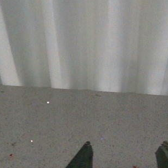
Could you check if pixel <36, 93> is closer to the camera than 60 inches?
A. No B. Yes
B
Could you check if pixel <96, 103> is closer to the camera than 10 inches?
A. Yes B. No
B
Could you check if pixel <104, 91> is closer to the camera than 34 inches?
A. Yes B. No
A
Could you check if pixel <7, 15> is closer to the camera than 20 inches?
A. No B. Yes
A
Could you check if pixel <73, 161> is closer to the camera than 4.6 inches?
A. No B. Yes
B
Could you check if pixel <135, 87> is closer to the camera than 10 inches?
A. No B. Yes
A
